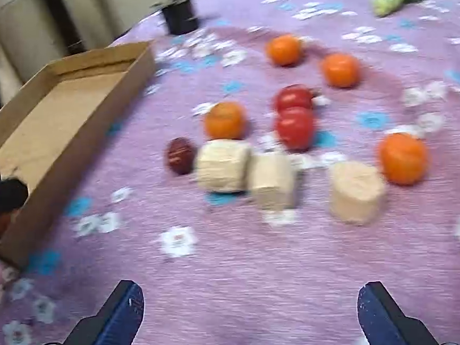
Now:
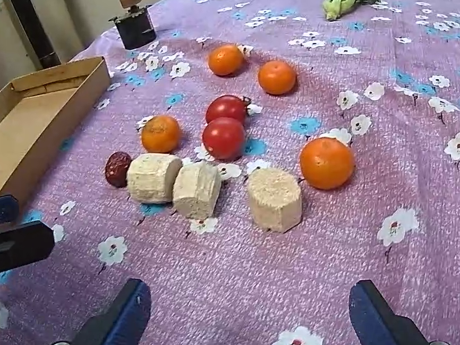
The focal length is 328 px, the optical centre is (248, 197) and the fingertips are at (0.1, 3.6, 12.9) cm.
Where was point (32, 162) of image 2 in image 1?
[79, 147]
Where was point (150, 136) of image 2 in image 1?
[217, 122]
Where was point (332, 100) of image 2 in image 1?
[397, 97]
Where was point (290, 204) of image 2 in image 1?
[376, 198]
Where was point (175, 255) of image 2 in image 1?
[250, 247]
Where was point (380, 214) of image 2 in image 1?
[456, 211]
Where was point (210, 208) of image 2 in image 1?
[286, 199]
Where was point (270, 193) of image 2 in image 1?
[356, 185]
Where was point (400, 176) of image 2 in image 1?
out of view
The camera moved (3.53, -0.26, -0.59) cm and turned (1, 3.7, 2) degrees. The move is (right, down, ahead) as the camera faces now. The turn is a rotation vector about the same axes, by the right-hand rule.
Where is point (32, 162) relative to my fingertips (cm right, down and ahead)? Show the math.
Same point in image 1: (79, 147)
Lens distortion: too large to triangulate
Depth by eye ≈ 26.4 cm
Right of the camera ≈ -20.7 cm
Down from the camera ≈ -3.3 cm
From the fingertips = (right, down, depth) - fingertips = (-20.7, -3.3, 26.4) - (0.1, 3.6, 12.9) = (-20.8, -6.9, 13.5) cm
Between the fingers? no
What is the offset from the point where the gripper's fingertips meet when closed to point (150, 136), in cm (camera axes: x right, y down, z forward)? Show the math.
Same point in image 1: (217, 122)
Lens distortion: too large to triangulate
Depth by eye ≈ 24.8 cm
Right of the camera ≈ -7.8 cm
Down from the camera ≈ -4.8 cm
From the fingertips = (right, down, depth) - fingertips = (-7.8, -4.8, 24.8) - (0.1, 3.6, 12.9) = (-7.9, -8.4, 11.9) cm
Between the fingers? no
